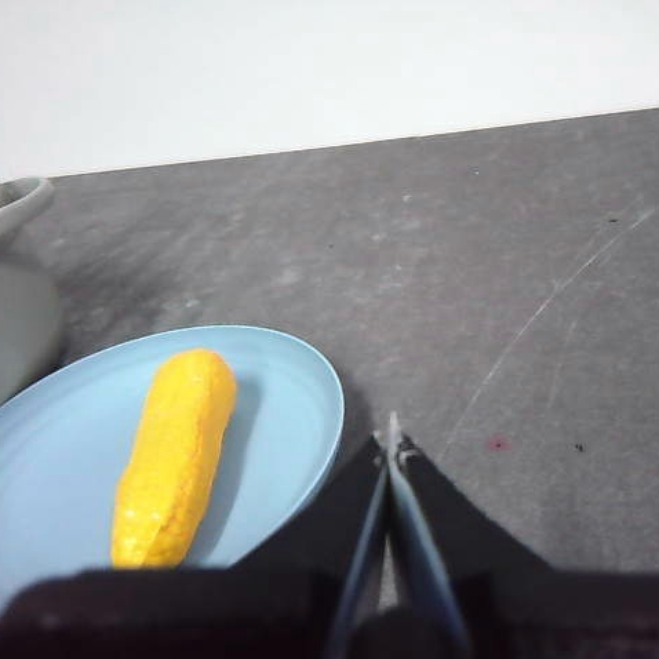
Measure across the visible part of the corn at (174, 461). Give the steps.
True size: about 3.7 cm
Edges: (133, 450), (215, 472)
Size in pixels = sqrt((215 - 133)^2 + (472 - 450)^2) = 85 px
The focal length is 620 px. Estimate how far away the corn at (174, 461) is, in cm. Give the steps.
Distance = focal length * true size / size in pixels = 620 * 3.7 / 85 = 27.0 cm
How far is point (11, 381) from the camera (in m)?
0.34
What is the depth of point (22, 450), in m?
0.33
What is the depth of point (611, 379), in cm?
32.3
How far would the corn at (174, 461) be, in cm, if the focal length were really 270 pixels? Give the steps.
Distance = focal length * true size / size in pixels = 270 * 3.7 / 85 = 11.8 cm
